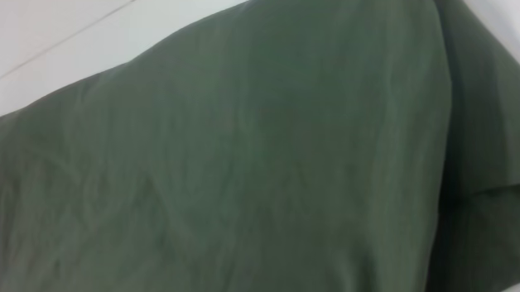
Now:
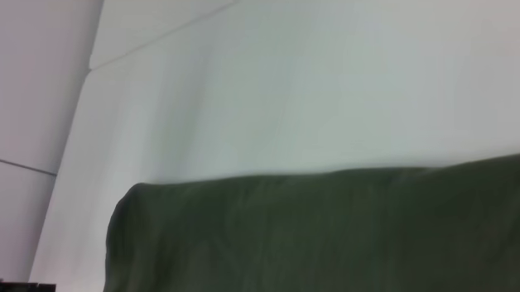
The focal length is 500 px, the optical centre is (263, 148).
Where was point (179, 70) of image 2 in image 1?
out of view
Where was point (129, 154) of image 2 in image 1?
out of view
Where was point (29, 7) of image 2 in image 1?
out of view
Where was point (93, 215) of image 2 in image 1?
out of view
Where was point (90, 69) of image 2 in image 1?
out of view
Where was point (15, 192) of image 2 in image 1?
out of view
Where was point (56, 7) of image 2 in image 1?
out of view
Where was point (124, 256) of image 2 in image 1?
out of view
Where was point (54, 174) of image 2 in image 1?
out of view
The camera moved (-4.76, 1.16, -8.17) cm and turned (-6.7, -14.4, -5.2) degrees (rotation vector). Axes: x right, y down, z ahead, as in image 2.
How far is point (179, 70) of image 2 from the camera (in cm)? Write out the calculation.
Same point in image 1: out of view, so can't triangulate
Depth ≈ 67.1 cm
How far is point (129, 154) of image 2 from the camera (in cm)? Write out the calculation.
Same point in image 1: out of view, so can't triangulate
Depth ≈ 71.5 cm
